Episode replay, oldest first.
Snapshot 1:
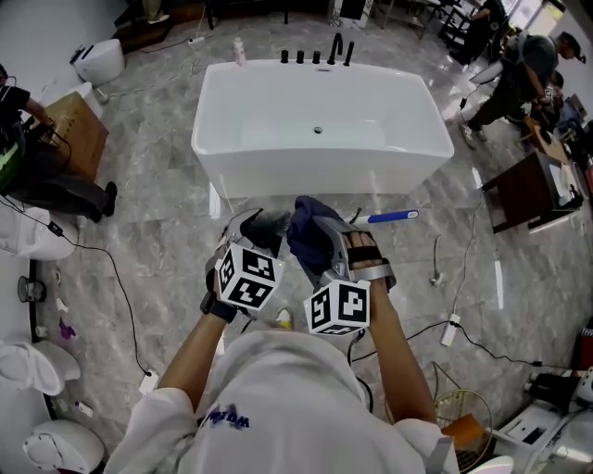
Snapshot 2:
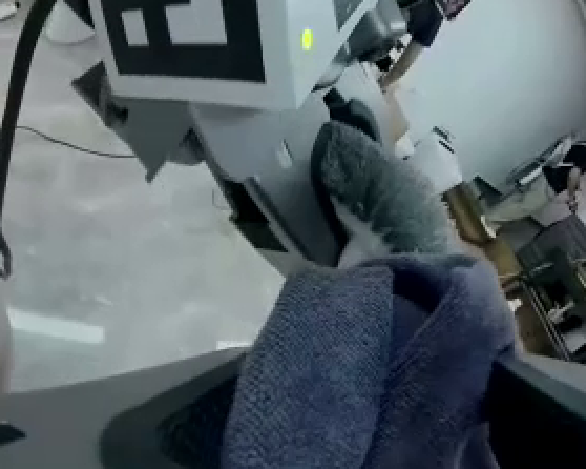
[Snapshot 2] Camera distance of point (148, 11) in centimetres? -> 6 cm
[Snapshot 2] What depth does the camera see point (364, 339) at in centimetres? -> 8 cm
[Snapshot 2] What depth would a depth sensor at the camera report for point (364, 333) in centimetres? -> 8 cm
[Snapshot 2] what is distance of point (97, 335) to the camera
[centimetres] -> 104 cm
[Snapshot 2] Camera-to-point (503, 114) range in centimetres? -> 266 cm
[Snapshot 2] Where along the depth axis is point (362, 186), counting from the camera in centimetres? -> 12 cm
